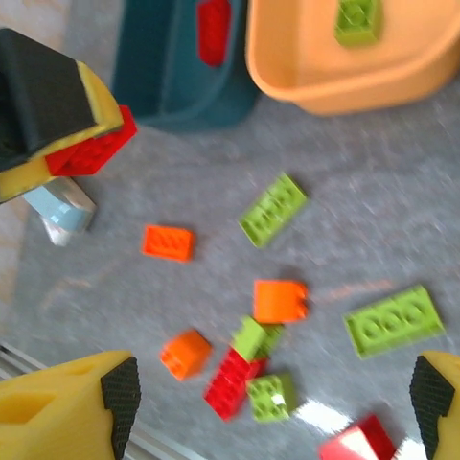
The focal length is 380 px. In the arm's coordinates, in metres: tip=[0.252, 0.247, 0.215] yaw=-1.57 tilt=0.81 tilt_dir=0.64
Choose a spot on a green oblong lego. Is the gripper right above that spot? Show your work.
Green oblong lego: pixel (391, 323)
Spot straight below the gripper: (425, 317)
Error right in the image ≈ -0.023 m
Error up in the image ≈ -0.005 m
Image right, in the arm's axes = (cos(yaw), sin(yaw)) = (cos(-1.57), sin(-1.57)) = (0.001, -1.000)
Image up, in the arm's axes = (-sin(yaw), cos(yaw)) = (1.000, 0.001)
Move = error right · image right + error up · image up = -0.023 · (0.001, -1.000) + (-0.005) · (1.000, 0.001) = (-0.005, 0.023) m
Target = tip + move = (0.252, 0.247) + (-0.005, 0.023) = (0.247, 0.270) m
Length of the move = √((-0.005)² + 0.023²) = 0.024 m
Lined up (within 0.02 m)? 0.024 ≥ 0.02, so no
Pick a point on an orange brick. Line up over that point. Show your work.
Orange brick: pixel (164, 241)
Spot straight below the gripper: (425, 317)
Error right in the image ≈ -0.256 m
Error up in the image ≈ 0.070 m
Image right, in the arm's axes = (cos(yaw), sin(yaw)) = (cos(-1.57), sin(-1.57)) = (0.001, -1.000)
Image up, in the arm's axes = (-sin(yaw), cos(yaw)) = (1.000, 0.001)
Move = error right · image right + error up · image up = -0.256 · (0.001, -1.000) + 0.070 · (1.000, 0.001) = (0.070, 0.256) m
Target = tip + move = (0.252, 0.247) + (0.070, 0.256) = (0.322, 0.503) m
Length of the move = √(0.070² + 0.256²) = 0.265 m
Lined up to begin with (within 0.02 m)? 0.265 ≥ 0.02, so no
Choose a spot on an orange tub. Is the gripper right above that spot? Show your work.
Orange tub: pixel (298, 62)
Spot straight below the gripper: (425, 317)
Error right in the image ≈ -0.094 m
Error up in the image ≈ 0.225 m
Image right, in the arm's axes = (cos(yaw), sin(yaw)) = (cos(-1.57), sin(-1.57)) = (0.001, -1.000)
Image up, in the arm's axes = (-sin(yaw), cos(yaw)) = (1.000, 0.001)
Move = error right · image right + error up · image up = -0.094 · (0.001, -1.000) + 0.225 · (1.000, 0.001) = (0.225, 0.094) m
Target = tip + move = (0.252, 0.247) + (0.225, 0.094) = (0.477, 0.341) m
Length of the move = √(0.225² + 0.094²) = 0.244 m
Lined up (within 0.02 m)? 0.244 ≥ 0.02, so no
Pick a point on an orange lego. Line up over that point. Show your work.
Orange lego: pixel (185, 355)
Spot straight below the gripper: (425, 317)
Error right in the image ≈ -0.209 m
Error up in the image ≈ -0.040 m
Image right, in the arm's axes = (cos(yaw), sin(yaw)) = (cos(-1.57), sin(-1.57)) = (0.001, -1.000)
Image up, in the arm's axes = (-sin(yaw), cos(yaw)) = (1.000, 0.001)
Move = error right · image right + error up · image up = -0.209 · (0.001, -1.000) + (-0.040) · (1.000, 0.001) = (-0.040, 0.209) m
Target = tip + move = (0.252, 0.247) + (-0.040, 0.209) = (0.212, 0.456) m
Length of the move = √((-0.040)² + 0.209²) = 0.213 m
Lined up to begin with (within 0.02 m)? 0.213 ≥ 0.02, so no
